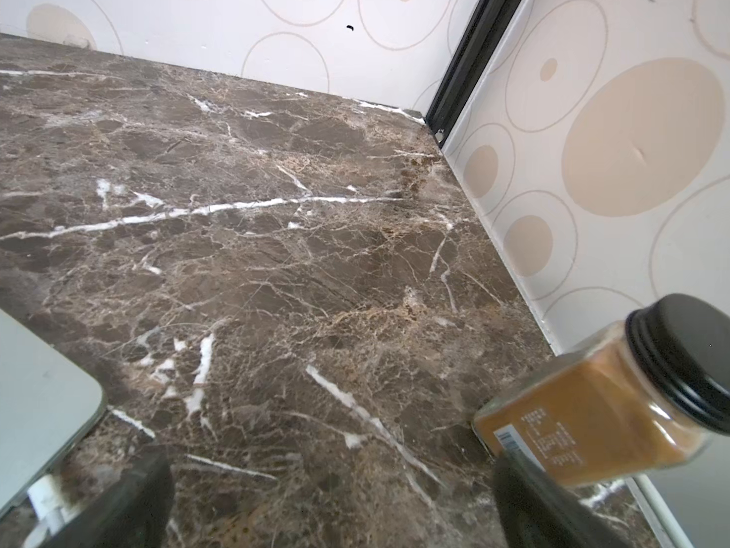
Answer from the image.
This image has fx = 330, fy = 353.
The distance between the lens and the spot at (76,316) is 153 mm.
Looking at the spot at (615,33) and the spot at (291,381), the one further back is the spot at (615,33).
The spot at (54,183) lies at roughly 192 mm from the camera.
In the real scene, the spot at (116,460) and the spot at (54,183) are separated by 169 mm, point to point.
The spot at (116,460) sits 127 mm from the camera.
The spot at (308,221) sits 247 mm from the camera.
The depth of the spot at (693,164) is 246 mm.
